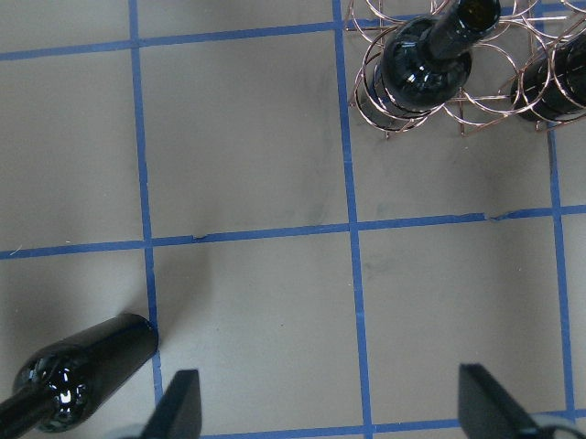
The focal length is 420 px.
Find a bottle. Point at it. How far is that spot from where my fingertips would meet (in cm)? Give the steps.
Where the fingertips would meet: pixel (327, 375), depth ≈ 16.0 cm
Bottle: pixel (71, 375), depth ≈ 34.3 cm
Forward = object depth - fingertip depth = 34.3 - 16.0 = 18.3 cm
Right of the fingertips ≈ -19.5 cm
Down from the fingertips ≈ 6.9 cm
Distance = √(forward² + right² + down²) = √(18.3² + (-19.5)² + 6.9²) = 27.6 cm
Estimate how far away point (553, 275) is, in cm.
49.2
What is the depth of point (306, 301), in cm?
49.8
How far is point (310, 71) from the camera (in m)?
0.497
